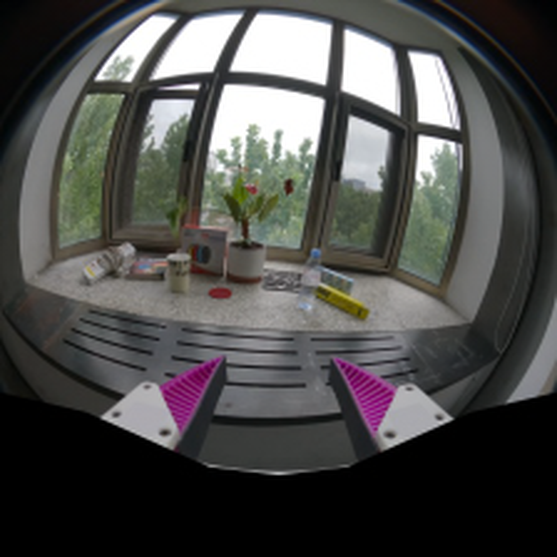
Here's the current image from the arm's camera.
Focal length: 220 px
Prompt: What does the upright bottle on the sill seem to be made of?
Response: Clear plastic

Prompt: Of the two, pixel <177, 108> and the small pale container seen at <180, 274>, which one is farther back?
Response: pixel <177, 108>

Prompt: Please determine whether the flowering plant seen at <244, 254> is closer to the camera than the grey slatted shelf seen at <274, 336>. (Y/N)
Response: N

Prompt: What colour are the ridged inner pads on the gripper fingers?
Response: Bright magenta

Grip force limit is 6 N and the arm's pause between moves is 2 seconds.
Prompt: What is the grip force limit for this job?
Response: 6 N

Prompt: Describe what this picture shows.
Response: A fisheye view shows a gripper in front of a window sill holding a potted plant, a bottle, a cup and several boxes, with trees outside.

